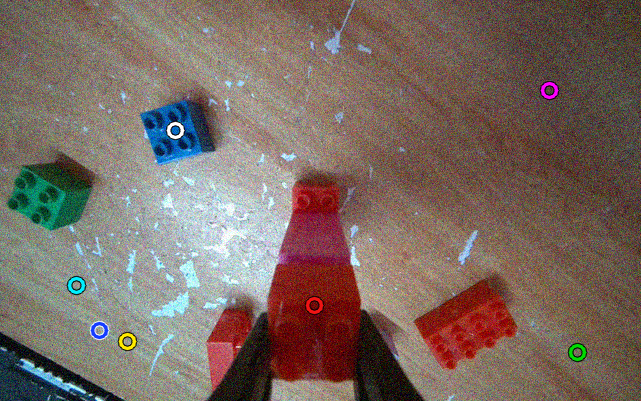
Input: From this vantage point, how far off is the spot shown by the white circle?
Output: Approx. 14.4 cm
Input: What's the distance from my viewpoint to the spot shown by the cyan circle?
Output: Approx. 18.9 cm
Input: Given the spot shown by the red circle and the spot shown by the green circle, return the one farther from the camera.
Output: The spot shown by the green circle
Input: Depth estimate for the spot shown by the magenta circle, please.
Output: Approx. 15.5 cm
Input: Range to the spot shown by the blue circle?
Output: Approx. 19.8 cm
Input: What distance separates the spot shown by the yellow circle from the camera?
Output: Approx. 20.0 cm
